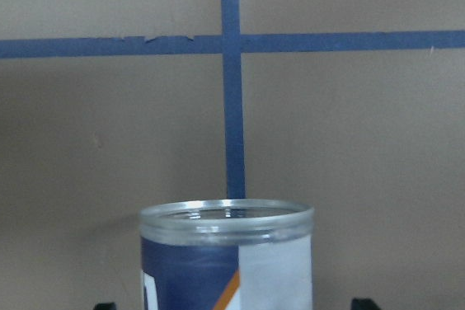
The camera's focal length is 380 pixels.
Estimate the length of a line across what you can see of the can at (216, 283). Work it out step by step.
True size ≈ 8.1 cm
Edges: (142, 283), (311, 283)
Size in the image = 311 - 142 = 169 px
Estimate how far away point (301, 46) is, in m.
0.20
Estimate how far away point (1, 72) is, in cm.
20.1
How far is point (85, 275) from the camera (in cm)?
20.4
